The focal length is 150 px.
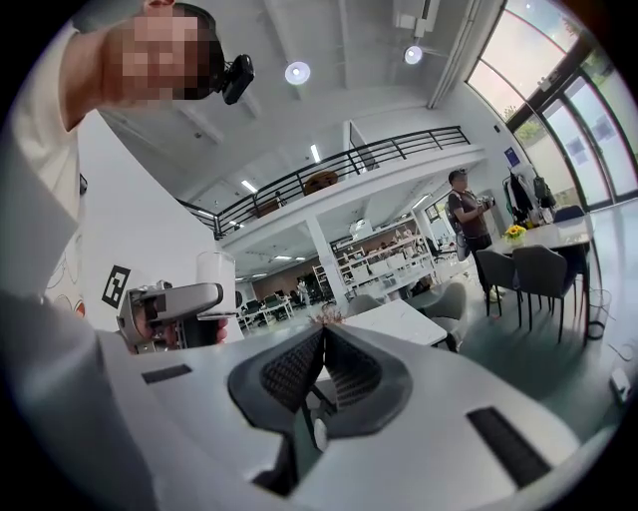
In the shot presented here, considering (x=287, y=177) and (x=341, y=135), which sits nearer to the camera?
(x=287, y=177)

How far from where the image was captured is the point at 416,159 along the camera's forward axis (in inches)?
110.11

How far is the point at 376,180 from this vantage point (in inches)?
117.42

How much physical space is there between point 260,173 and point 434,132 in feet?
20.318

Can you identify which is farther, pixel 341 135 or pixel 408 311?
pixel 341 135

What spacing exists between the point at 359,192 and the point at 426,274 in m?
2.316

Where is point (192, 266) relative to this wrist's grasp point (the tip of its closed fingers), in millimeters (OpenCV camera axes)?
(-1102, 74, 952)

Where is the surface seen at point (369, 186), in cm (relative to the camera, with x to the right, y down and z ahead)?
(102.8, -142.6, 300.3)

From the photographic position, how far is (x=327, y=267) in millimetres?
3056

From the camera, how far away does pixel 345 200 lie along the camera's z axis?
3076mm

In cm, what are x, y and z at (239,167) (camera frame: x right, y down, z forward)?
(-263.8, -274.3, 411.1)

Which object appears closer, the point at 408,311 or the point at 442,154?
the point at 408,311

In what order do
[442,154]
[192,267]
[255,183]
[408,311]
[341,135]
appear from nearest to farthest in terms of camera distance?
[408,311]
[192,267]
[442,154]
[341,135]
[255,183]

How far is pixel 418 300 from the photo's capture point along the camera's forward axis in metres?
2.601

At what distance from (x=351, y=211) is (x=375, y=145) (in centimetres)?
196.2

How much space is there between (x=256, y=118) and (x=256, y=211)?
2.743 meters

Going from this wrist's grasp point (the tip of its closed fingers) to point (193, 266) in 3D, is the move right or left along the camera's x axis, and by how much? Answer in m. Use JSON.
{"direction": "left", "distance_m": 1.103}

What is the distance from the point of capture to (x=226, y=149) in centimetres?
356.0

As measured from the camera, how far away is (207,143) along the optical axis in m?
3.174

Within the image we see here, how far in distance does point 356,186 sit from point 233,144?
3852 mm

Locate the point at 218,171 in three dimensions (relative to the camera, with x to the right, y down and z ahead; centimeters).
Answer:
(-333.3, -263.0, 396.1)

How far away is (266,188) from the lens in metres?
3.616

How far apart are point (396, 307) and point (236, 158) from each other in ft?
17.841

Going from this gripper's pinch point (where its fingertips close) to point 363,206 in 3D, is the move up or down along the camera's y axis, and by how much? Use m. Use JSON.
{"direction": "up", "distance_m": 1.459}

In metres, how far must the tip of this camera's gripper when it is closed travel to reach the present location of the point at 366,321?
1.081

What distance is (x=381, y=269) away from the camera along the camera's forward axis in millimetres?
2953

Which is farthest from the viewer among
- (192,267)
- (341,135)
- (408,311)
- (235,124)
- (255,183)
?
(255,183)
